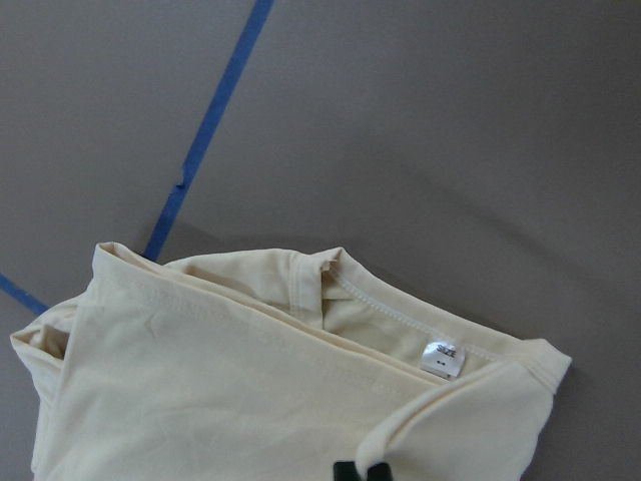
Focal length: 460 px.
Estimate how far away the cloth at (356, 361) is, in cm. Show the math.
Actual size ~ 31.9 cm
Endpoints: (22, 361), (570, 361)
Apparent size = 570 - 22 = 548 px
Depth = focal length * actual size / apparent size = 460 * 31.9 / 548 = 26.8 cm
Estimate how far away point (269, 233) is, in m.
0.27
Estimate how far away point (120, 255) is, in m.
0.28
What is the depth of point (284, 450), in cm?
24.9
